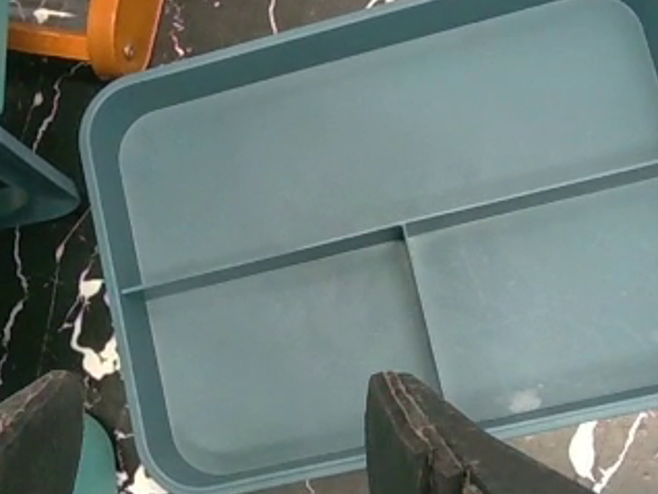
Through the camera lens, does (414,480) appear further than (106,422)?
No

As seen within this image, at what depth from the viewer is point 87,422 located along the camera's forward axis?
0.943ft

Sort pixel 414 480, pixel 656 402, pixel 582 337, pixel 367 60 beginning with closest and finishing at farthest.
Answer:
1. pixel 414 480
2. pixel 656 402
3. pixel 582 337
4. pixel 367 60

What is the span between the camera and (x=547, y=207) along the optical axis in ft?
1.00

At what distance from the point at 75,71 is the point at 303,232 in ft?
0.39

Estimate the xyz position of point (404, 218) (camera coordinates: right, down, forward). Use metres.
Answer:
(0.028, -0.010, 0.308)

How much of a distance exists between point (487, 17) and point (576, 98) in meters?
0.04

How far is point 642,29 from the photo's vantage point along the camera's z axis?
0.31m

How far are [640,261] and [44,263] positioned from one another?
226 millimetres

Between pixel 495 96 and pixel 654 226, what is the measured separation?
74mm

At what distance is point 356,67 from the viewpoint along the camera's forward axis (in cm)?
31.9

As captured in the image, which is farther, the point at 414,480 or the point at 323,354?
the point at 323,354

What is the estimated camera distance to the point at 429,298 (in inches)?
11.90

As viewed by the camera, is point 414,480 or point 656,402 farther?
point 656,402

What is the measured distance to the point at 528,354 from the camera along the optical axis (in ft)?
0.97

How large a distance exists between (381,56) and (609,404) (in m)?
0.15

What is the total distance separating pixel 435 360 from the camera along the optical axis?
0.30 meters

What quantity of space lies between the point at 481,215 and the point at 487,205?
12mm

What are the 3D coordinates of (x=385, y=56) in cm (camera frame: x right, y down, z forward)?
(2.1, -7.2, 31.8)

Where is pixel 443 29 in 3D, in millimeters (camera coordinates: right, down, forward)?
(43, -81, 316)

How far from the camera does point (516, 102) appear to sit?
0.31m

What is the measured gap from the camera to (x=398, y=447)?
114 millimetres

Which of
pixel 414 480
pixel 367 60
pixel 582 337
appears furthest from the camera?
pixel 367 60
